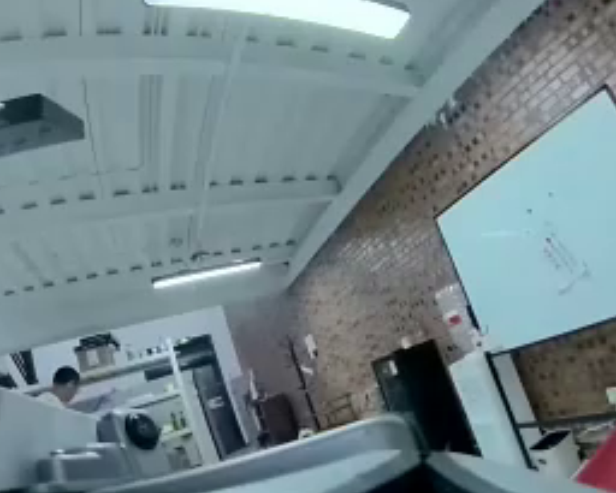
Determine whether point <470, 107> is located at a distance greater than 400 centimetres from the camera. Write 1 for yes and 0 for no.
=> 0
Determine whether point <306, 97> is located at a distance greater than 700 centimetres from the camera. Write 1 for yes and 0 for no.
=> 0
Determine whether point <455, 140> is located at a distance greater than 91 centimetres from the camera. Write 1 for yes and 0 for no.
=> 1
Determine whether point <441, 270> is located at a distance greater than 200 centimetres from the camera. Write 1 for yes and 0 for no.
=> 1
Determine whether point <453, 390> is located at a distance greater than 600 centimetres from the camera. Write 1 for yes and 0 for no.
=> 0
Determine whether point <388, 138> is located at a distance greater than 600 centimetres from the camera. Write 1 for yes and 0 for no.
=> 0
